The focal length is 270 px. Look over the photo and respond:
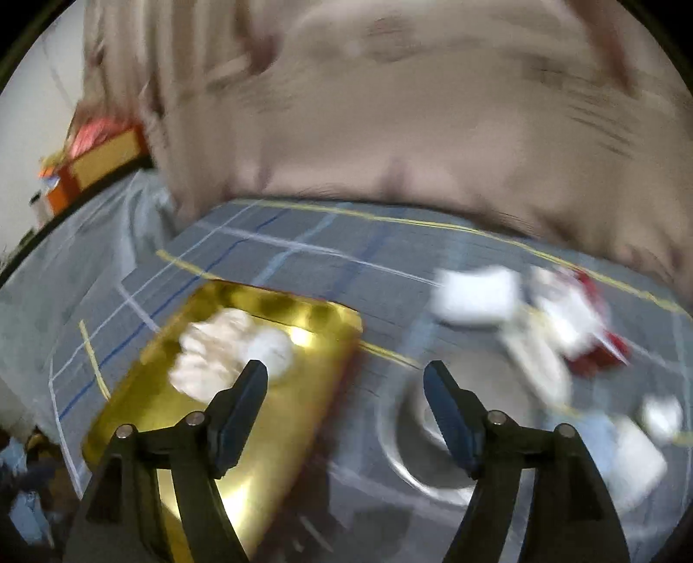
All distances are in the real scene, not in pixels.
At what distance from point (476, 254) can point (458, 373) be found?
8.37 inches

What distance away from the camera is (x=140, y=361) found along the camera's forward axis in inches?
7.46

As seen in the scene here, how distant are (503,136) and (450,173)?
0.347 feet

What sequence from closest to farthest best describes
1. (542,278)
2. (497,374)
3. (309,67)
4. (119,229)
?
1. (497,374)
2. (542,278)
3. (309,67)
4. (119,229)

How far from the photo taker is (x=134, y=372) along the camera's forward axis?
18.3 centimetres

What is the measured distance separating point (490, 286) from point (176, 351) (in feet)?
1.063

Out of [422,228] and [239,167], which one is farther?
[239,167]

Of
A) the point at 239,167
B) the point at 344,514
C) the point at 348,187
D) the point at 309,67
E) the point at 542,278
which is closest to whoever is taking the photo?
the point at 344,514

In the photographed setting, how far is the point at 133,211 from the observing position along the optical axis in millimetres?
642

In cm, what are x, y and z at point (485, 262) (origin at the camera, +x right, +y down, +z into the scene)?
(18.2, -4.1, 31.2)

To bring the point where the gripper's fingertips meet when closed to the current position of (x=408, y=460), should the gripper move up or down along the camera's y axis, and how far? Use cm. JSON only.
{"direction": "down", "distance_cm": 8.3}

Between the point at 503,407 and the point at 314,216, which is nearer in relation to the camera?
the point at 503,407

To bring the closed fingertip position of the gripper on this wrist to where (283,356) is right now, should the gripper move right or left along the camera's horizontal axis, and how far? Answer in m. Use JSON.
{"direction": "left", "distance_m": 0.053}

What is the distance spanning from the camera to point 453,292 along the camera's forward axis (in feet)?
0.776

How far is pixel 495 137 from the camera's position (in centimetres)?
27.8

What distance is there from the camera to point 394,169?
1.297 feet

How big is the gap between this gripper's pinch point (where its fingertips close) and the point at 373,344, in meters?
0.122

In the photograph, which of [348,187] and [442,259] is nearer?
[442,259]

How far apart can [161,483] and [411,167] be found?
504 mm

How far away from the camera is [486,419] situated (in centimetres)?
7.0

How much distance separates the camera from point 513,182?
305mm

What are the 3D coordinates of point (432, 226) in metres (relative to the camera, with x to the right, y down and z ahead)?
(0.130, -0.101, 0.376)

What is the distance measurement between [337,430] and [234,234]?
1.266 feet

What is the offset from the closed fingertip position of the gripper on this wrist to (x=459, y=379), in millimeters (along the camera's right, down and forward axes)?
(77, 22, 35)

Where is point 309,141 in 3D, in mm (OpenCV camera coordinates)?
(-65, -277, 427)

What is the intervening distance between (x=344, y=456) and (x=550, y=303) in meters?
0.219

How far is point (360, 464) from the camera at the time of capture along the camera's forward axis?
0.541 feet
